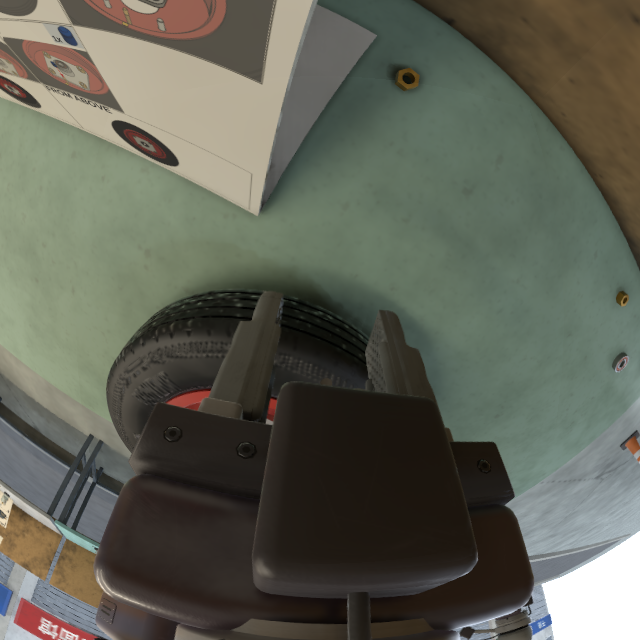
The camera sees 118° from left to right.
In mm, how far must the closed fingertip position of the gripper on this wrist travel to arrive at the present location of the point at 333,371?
87

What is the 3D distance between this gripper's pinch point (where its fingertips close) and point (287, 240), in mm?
145

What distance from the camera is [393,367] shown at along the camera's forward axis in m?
0.115

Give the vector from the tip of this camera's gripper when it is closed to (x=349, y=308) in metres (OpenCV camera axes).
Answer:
(0.026, -0.014, 0.154)

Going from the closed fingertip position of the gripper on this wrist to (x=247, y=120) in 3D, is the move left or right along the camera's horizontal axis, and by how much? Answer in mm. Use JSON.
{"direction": "left", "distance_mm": 34}

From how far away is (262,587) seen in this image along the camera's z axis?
1.32 inches

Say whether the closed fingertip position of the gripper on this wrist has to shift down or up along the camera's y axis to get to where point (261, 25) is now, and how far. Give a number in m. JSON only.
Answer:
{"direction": "up", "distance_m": 0.079}

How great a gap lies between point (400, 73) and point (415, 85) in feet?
0.051

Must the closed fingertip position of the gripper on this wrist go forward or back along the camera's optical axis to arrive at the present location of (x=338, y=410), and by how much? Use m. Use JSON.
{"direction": "back", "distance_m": 0.107}

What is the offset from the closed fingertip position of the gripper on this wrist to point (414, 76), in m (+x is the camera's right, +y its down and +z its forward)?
(0.072, -0.196, 0.027)

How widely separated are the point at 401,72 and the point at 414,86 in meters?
0.016

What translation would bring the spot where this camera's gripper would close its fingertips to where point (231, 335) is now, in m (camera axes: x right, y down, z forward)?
(-0.069, 0.009, 0.066)

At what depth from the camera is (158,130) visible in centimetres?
15.3

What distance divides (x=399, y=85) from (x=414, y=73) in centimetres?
1.7

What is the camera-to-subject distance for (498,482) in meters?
0.064

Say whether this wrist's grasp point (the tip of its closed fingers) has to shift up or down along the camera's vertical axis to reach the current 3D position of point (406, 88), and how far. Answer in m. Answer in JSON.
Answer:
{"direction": "up", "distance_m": 0.186}

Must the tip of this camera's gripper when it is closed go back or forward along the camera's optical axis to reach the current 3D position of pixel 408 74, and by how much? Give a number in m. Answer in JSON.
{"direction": "forward", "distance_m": 0.031}

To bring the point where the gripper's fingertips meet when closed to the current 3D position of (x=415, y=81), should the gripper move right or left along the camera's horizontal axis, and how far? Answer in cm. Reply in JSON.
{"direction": "right", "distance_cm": 7.2}

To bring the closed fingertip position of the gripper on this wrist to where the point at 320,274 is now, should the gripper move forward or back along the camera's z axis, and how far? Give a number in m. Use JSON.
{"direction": "forward", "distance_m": 0.136}

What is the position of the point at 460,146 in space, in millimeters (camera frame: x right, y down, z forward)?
(123, -152, 223)
